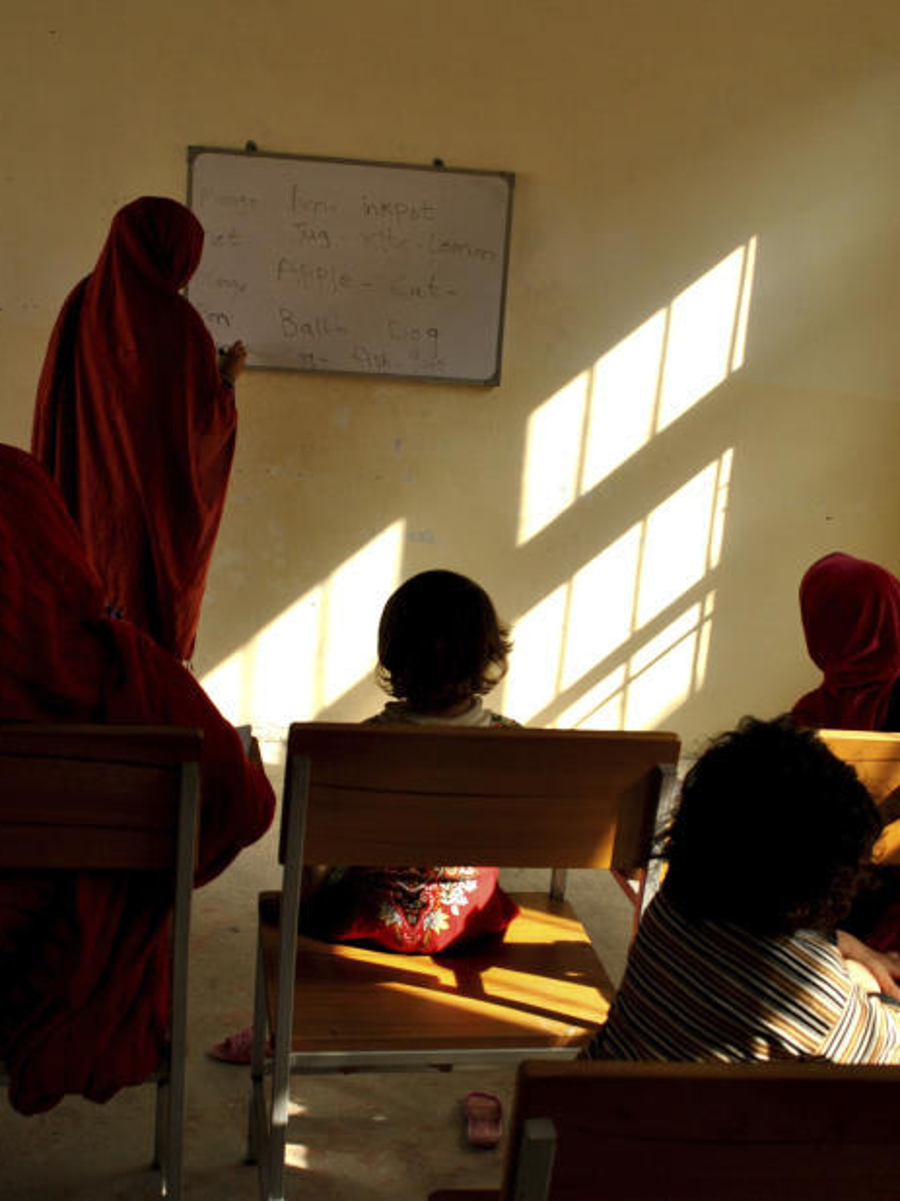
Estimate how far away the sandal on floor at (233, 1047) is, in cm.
258.4
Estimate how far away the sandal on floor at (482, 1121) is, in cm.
240.8
